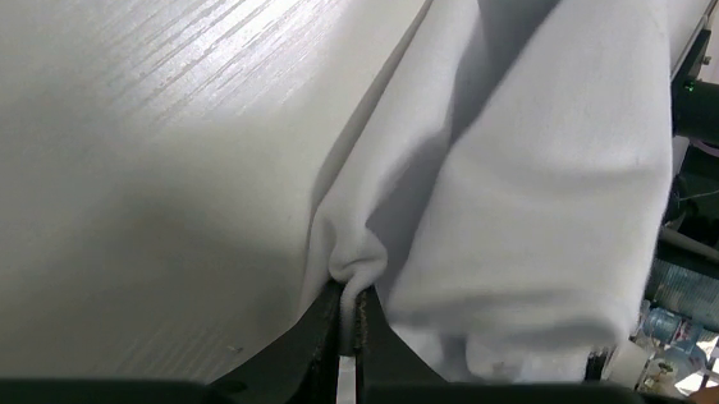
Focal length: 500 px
Q: lateral offset of the white fabric at (x=498, y=196) from the end effector's fingertips. Roughly is fine. Answer in a sentence.
=> The lateral shift required before the jaws line up with the white fabric at (x=498, y=196) is 5cm right.
What's the remaining forward stroke to the white fabric at (x=498, y=196)? Roughly is fine. Answer in a sentence.
=> The remaining forward travel before the fingers are even with the white fabric at (x=498, y=196) is 3cm.
